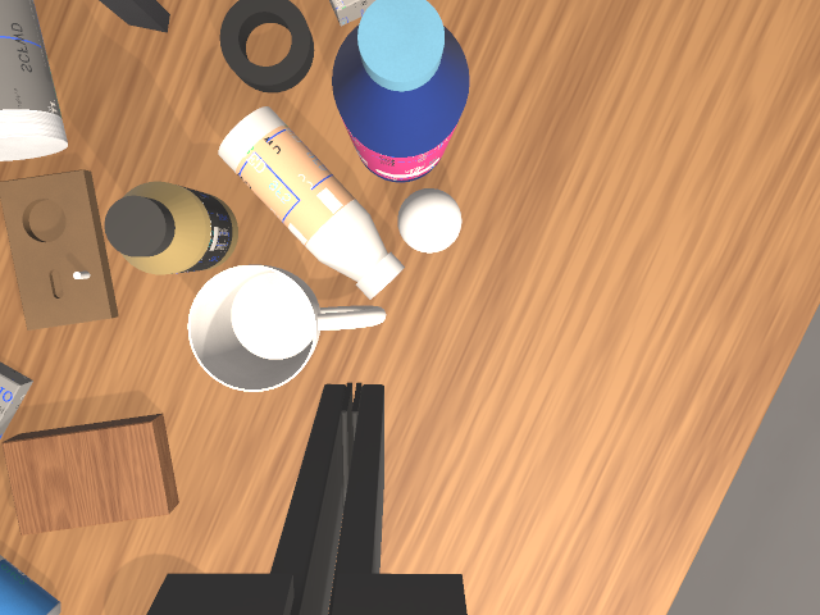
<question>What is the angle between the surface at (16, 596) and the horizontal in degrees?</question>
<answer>73 degrees</answer>
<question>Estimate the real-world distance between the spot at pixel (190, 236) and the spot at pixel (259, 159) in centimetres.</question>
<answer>6.5 cm</answer>
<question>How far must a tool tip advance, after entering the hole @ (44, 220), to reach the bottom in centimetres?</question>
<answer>0.7 cm</answer>
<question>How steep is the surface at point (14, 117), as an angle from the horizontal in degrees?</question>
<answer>39 degrees</answer>
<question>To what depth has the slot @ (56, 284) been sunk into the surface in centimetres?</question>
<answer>0.3 cm</answer>
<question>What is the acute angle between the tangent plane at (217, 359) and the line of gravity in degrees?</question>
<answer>3 degrees</answer>
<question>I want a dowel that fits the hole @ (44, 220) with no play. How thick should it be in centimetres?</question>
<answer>2.7 cm</answer>
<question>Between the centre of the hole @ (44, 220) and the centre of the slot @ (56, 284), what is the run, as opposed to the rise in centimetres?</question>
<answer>4.0 cm</answer>
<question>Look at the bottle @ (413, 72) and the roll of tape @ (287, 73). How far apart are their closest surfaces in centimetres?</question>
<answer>4.0 cm</answer>
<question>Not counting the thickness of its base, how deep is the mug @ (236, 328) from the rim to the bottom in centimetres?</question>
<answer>6.5 cm</answer>
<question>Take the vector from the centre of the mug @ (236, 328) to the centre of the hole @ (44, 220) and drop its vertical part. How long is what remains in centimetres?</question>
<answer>15.4 cm</answer>
